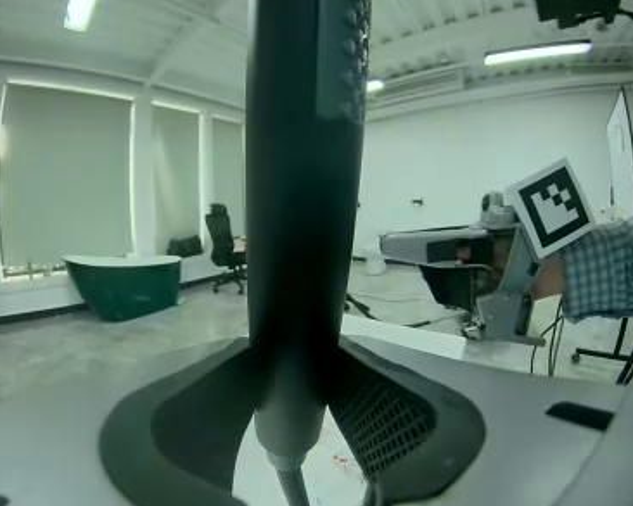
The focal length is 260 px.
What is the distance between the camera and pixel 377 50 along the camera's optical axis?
8.068 ft

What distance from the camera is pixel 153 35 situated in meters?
1.817

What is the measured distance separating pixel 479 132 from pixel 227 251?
411.4cm

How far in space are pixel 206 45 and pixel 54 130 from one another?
2.095 meters

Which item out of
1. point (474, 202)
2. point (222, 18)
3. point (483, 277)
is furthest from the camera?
point (474, 202)

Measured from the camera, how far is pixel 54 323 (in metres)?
1.971

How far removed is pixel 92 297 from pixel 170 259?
964 millimetres

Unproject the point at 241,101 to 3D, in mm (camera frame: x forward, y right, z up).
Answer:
(3602, -1182, 2435)

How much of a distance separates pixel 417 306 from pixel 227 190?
10.610ft

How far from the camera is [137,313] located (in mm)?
2440

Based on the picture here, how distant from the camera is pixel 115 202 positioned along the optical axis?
2.702 m

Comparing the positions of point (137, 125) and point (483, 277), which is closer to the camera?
point (483, 277)

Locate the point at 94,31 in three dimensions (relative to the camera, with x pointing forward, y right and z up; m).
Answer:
(1.454, -2.232, 2.167)

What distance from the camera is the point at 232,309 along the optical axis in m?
2.883

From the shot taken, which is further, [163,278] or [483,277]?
[163,278]

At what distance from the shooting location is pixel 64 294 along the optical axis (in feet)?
7.264

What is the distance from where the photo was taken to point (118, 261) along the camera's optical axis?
2.364 m

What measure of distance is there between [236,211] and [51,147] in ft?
9.392

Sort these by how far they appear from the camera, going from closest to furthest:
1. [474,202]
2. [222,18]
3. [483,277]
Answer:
[483,277], [222,18], [474,202]

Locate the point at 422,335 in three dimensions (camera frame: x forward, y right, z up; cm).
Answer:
(106.0, 43.5, -34.7)

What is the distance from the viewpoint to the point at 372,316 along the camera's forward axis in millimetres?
2795

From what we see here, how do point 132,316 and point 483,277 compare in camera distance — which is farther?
point 132,316

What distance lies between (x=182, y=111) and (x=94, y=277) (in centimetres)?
267.6
